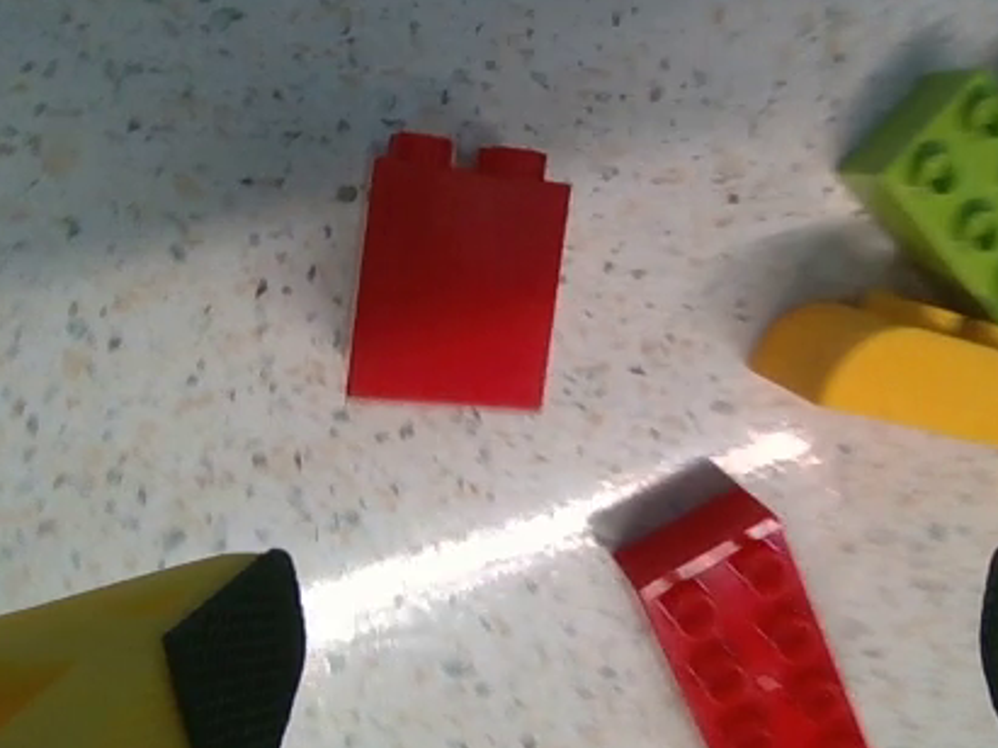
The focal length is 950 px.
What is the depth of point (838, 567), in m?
0.21
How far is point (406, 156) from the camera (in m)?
0.15
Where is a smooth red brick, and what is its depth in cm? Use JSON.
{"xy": [457, 273], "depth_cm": 15.0}
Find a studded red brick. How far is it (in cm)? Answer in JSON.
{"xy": [744, 649], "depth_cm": 18.7}
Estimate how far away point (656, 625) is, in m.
0.18
